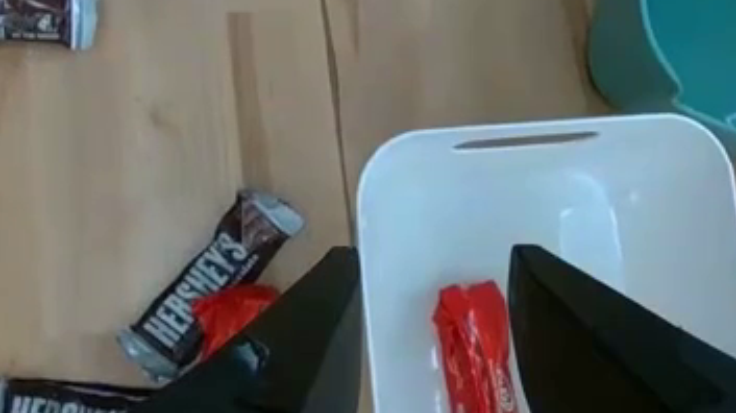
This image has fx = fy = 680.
Query: Cropping away the half of the image without the part of the white bin at (607, 190), which half would be kept, right or left?
A. right B. left
Result: A. right
Query: Counting everything to the gripper's left as seen by the camera, is the dark brown candy bar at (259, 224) one of the things counted?
A. yes B. no
Result: A. yes
Query: Which way should the camera pan to bring the white bin at (607, 190) to the centre of the view, left or right?
A. left B. right
Result: B. right
Query: In the camera image, which side of the dark brown candy bar, left or right, is the one nearer the gripper?
A. right B. left
Result: A. right
